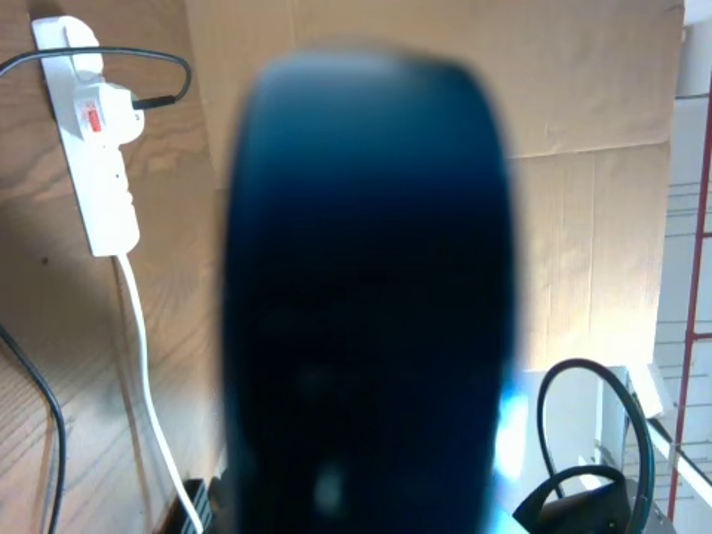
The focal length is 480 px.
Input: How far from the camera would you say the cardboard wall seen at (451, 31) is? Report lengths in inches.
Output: About 31.3 in.
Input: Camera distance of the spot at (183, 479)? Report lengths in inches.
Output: About 23.6 in.
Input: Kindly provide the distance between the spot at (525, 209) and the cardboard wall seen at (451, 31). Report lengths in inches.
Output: About 13.1 in.
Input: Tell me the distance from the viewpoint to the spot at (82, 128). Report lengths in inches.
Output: About 15.3 in.
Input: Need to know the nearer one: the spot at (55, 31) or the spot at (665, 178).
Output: The spot at (55, 31).
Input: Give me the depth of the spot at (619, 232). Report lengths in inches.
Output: About 35.3 in.
